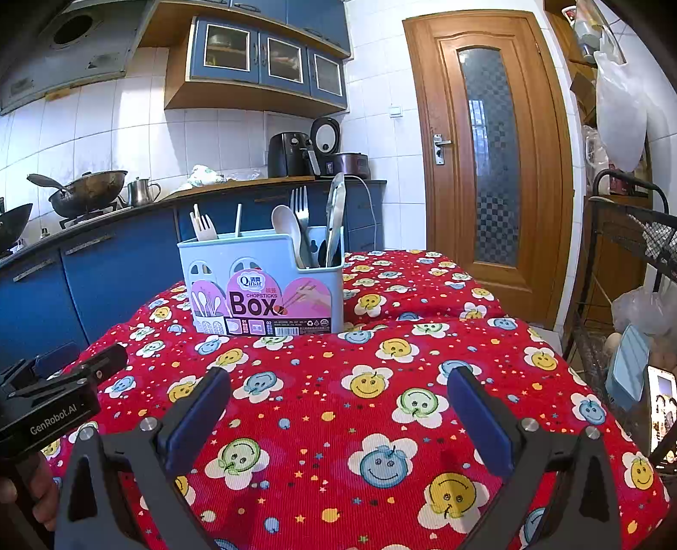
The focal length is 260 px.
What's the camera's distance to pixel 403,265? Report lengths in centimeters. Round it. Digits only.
48
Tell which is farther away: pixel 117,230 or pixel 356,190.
pixel 356,190
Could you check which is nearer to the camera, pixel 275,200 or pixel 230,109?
pixel 275,200
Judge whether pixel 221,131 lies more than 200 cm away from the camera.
nope
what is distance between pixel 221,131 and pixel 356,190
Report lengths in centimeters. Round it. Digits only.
83
